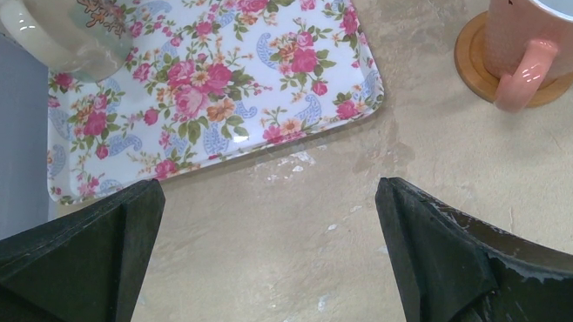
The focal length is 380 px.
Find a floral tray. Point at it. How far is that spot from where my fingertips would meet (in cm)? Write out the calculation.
Where the fingertips would meet: at (270, 187), depth ≈ 14.8 cm
Floral tray: at (250, 73), depth ≈ 33.6 cm
Ahead = object depth − fingertip depth = 33.6 − 14.8 = 18.8 cm
Right of the fingertips ≈ -2.8 cm
Down from the fingertips ≈ -7.1 cm
Straight-line distance = √(ahead² + right² + down²) = √(18.8² + (-2.8)² + (-7.1)²) = 20.3 cm
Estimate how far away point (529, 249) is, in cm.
7.8
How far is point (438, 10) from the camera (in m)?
0.33
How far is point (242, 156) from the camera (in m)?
0.31
